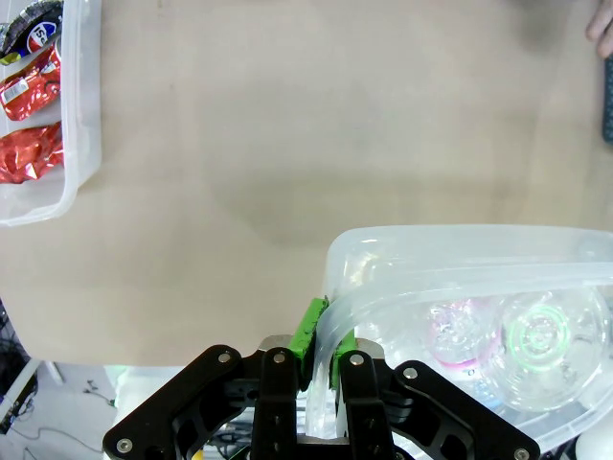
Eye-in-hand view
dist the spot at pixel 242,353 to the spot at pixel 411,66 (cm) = 38.7
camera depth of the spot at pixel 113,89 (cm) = 29.7
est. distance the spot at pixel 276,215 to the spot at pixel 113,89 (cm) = 22.0
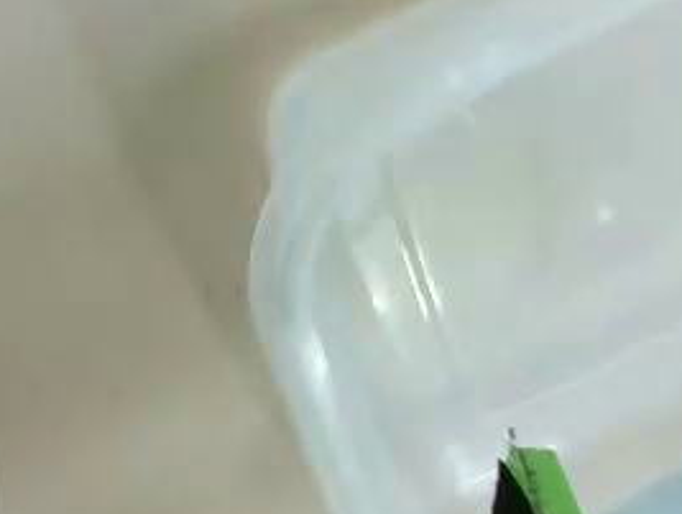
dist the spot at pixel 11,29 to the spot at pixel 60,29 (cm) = 1.2
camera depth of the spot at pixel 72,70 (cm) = 22.0
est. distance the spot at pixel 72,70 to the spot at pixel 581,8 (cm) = 14.1
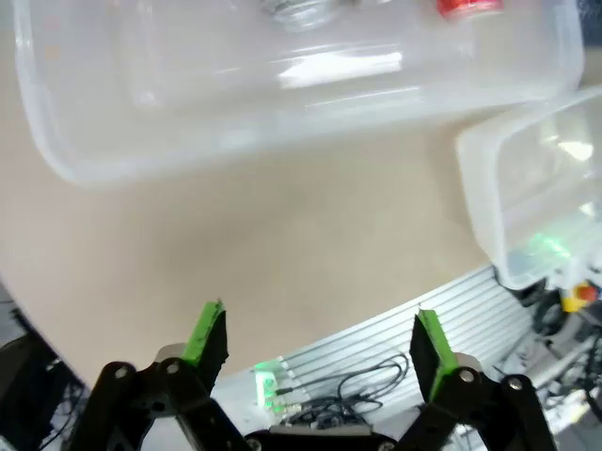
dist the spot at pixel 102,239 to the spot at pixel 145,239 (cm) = 6.1
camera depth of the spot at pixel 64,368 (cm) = 126.5
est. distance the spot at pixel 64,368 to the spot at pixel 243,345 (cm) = 141.8
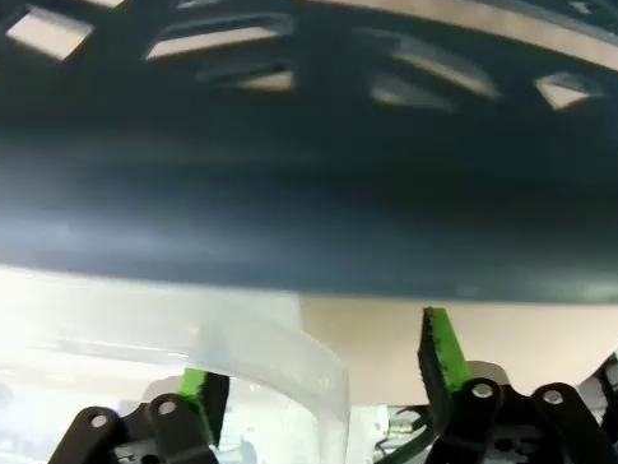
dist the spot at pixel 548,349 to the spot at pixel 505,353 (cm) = 3.4
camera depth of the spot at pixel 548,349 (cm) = 26.3
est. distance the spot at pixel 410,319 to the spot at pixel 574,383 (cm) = 18.1
